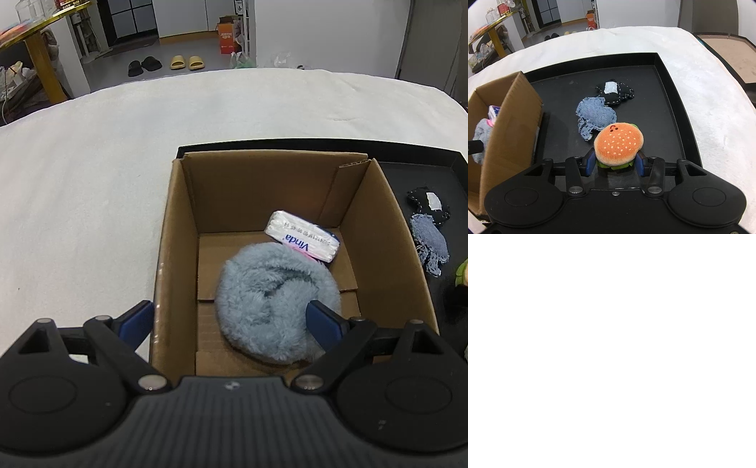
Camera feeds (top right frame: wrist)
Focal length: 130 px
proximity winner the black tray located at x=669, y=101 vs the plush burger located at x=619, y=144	the plush burger
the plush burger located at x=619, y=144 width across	2 inches
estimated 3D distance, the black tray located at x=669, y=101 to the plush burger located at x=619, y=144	6 inches
